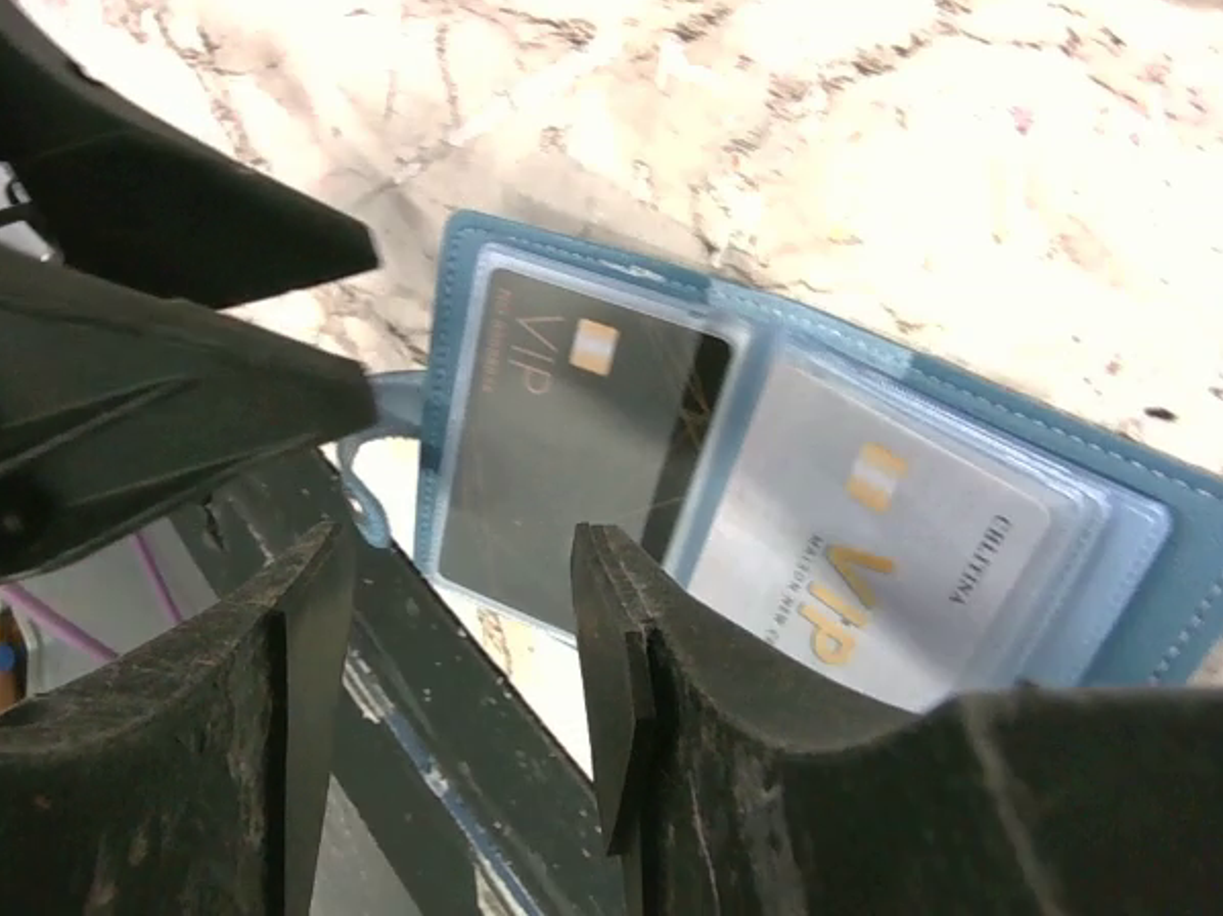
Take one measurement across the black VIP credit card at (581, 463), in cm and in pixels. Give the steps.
Physical span: about 5.5 cm
Endpoints: (462, 424), (684, 497)
Apparent span = sqrt((684 - 462)^2 + (497 - 424)^2) = 234 px
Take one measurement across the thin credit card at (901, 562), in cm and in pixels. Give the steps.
Physical span: about 5.3 cm
Endpoints: (730, 480), (999, 609)
Apparent span = sqrt((999 - 730)^2 + (609 - 480)^2) = 298 px
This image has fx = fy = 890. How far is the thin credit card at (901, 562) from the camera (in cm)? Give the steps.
Depth = focal length * physical span / apparent span = 890 * 5.3 / 298 = 15.8 cm
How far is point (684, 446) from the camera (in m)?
0.185
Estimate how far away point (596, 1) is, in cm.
19.6
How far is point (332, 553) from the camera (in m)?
0.127
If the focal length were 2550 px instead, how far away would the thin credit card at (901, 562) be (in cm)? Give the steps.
Depth = focal length * physical span / apparent span = 2550 * 5.3 / 298 = 45.4 cm
